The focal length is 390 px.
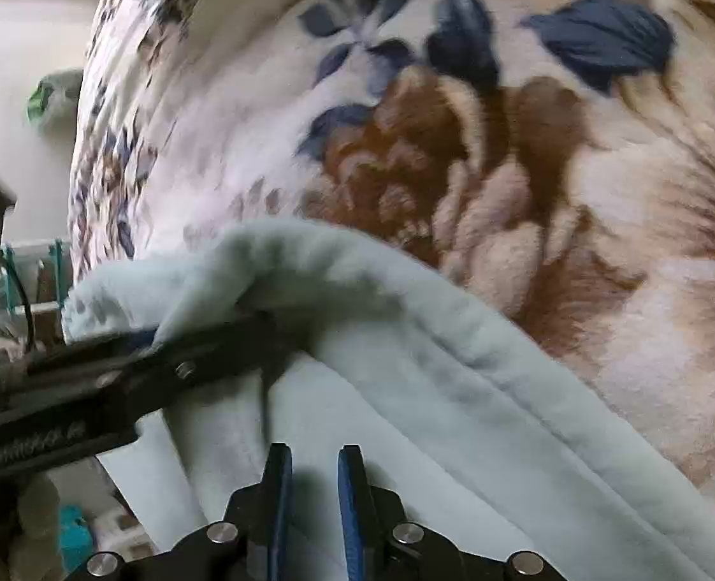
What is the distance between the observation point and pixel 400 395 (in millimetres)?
133

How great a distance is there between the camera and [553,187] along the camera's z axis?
113mm

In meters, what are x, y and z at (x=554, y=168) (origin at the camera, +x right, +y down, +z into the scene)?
(0.065, -0.042, 0.112)

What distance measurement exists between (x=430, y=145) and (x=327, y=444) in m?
0.12

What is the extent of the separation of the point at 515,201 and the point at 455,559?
108 mm

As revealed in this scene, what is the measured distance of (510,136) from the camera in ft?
0.40

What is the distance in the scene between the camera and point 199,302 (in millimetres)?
140

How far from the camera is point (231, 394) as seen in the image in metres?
0.15

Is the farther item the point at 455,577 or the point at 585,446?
the point at 585,446

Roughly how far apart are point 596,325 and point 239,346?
0.13 meters

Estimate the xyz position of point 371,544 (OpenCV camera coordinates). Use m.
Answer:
(0.004, 0.054, 0.070)

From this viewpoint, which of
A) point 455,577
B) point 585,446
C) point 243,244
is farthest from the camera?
point 243,244

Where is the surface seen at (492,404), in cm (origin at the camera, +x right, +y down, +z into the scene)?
(4.3, 3.4, 11.3)

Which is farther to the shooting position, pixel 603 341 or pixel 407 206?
pixel 407 206

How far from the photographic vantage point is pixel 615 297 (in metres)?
0.10

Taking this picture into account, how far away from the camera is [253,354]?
14.8 cm

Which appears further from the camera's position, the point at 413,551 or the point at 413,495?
the point at 413,495

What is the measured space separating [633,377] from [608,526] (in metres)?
0.05

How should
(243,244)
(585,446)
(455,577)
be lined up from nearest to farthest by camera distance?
(455,577)
(585,446)
(243,244)

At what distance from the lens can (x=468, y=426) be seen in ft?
0.38

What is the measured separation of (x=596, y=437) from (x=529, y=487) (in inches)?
1.05

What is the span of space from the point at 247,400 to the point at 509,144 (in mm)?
138

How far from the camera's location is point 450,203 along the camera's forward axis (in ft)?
0.46
